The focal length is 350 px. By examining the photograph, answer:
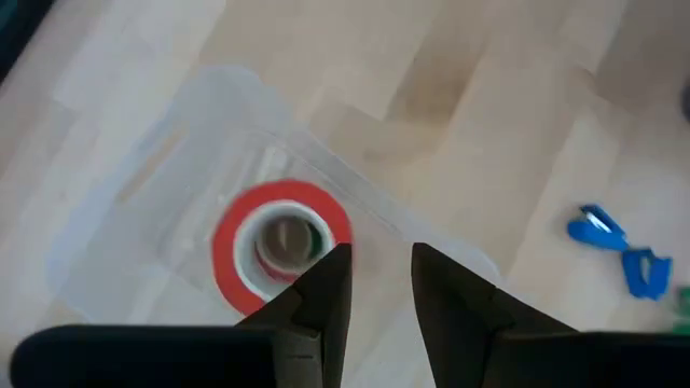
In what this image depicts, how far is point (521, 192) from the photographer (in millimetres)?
273

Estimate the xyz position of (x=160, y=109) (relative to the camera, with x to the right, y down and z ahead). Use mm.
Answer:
(-132, -62, 244)

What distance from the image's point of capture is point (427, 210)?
0.864 ft

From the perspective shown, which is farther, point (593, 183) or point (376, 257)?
point (593, 183)

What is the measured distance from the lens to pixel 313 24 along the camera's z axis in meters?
0.26

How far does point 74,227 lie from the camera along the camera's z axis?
0.765ft

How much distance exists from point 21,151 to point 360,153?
9.06 inches

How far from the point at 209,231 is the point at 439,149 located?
179 millimetres

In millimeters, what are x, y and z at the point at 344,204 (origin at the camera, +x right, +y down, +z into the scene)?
(-3, 5, 256)

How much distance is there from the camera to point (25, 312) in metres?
0.23

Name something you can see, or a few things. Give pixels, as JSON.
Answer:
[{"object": "red tape roll", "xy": [283, 253]}]

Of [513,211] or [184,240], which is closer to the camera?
[184,240]

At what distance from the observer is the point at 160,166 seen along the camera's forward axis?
0.24 meters

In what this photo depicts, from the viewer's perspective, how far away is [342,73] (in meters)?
0.26

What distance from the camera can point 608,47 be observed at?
290 mm

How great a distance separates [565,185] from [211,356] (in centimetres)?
30.8

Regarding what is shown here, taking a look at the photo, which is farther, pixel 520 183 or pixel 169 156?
pixel 520 183

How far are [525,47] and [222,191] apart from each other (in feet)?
0.86
